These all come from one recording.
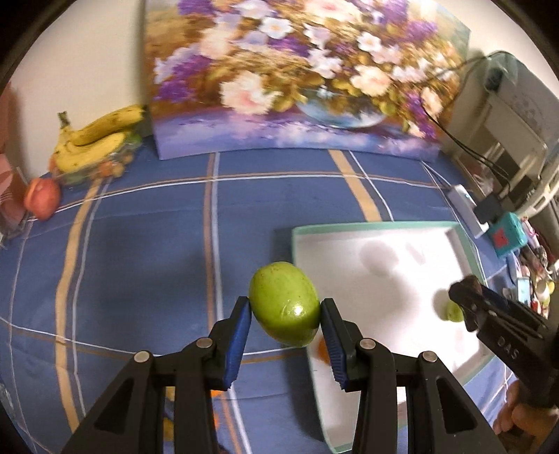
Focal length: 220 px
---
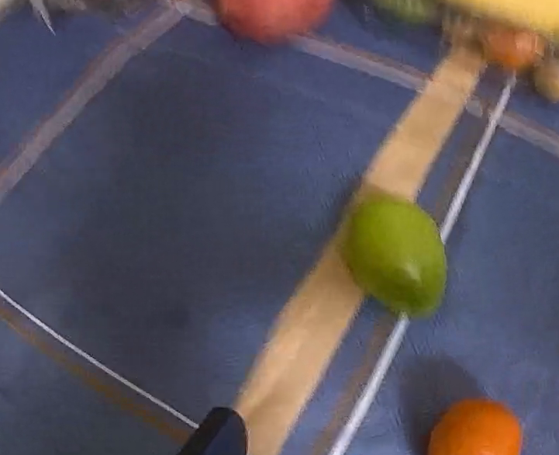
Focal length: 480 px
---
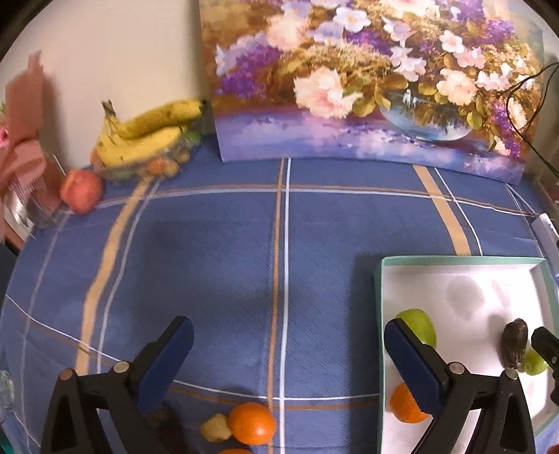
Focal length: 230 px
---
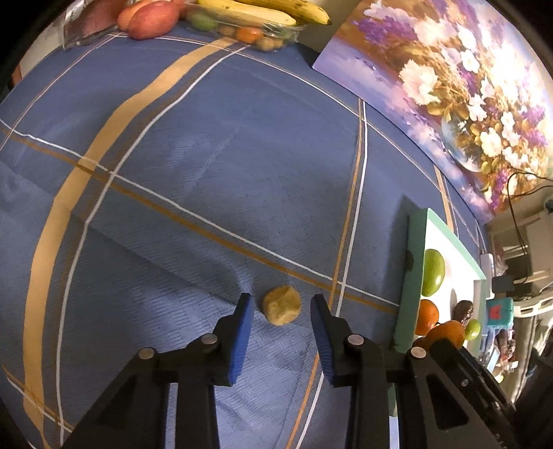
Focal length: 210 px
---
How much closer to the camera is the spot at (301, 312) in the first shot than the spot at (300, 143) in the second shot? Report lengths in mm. 140mm
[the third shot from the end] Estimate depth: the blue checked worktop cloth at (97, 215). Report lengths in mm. 226mm
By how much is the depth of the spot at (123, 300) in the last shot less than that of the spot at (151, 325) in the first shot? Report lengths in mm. 78mm
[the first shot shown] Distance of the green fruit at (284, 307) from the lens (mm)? 101mm
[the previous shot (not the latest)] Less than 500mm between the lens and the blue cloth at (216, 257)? Yes
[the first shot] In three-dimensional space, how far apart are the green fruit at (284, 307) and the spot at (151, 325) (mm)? 168mm
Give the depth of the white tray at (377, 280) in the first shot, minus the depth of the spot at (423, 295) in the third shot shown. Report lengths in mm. 53mm
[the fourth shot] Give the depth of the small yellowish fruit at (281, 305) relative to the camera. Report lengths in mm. 126mm
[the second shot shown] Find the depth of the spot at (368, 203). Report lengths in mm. 190mm
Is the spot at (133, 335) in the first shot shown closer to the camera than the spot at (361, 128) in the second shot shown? Yes
